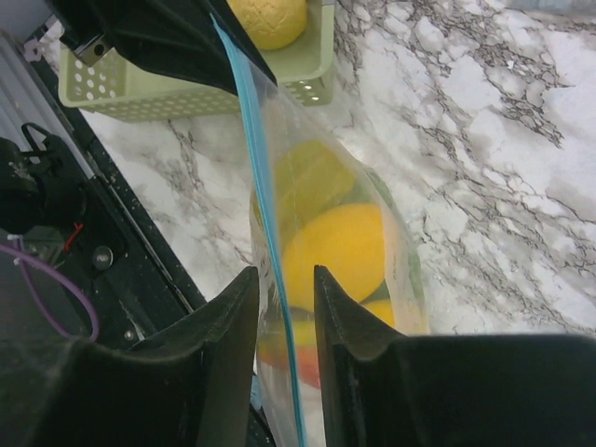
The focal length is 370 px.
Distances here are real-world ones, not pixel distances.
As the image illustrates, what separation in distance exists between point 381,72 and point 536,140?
16.4 cm

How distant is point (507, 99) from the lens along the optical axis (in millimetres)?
346

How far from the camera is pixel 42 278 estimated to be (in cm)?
48.0

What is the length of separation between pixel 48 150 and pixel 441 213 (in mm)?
495

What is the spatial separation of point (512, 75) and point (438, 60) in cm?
7.1

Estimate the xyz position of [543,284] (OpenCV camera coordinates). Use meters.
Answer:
(0.221, 0.054, 0.329)

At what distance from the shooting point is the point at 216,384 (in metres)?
0.07

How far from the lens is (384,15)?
38.2 cm

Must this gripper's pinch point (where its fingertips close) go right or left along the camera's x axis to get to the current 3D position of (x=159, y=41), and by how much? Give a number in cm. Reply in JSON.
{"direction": "left", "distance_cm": 6.2}

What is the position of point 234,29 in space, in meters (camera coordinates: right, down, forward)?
(-0.030, -0.088, 0.164)

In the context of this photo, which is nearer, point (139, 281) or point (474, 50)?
point (474, 50)

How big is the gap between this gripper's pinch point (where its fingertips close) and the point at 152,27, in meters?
0.14

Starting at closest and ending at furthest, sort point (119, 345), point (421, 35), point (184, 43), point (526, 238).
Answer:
point (184, 43) → point (526, 238) → point (421, 35) → point (119, 345)

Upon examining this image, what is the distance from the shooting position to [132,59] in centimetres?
19.3

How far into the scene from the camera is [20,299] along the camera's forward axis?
486mm

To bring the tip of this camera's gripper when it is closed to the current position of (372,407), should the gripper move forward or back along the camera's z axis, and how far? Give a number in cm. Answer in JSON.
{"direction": "back", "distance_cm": 10.5}

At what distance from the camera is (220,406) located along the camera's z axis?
76mm

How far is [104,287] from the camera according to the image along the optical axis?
453mm

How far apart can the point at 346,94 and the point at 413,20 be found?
0.10 m

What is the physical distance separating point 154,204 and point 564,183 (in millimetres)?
435

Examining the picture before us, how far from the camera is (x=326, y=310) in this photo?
0.10 m

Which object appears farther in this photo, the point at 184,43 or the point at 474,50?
the point at 474,50

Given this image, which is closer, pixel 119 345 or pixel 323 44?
pixel 323 44

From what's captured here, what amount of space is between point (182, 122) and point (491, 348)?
45.7 cm

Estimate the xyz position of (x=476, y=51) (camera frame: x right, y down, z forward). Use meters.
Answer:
(0.173, -0.171, 0.356)

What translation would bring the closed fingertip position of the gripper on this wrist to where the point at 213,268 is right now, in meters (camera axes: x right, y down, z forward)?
(-0.093, 0.030, 0.269)

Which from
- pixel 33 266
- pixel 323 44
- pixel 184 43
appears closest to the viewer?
pixel 184 43
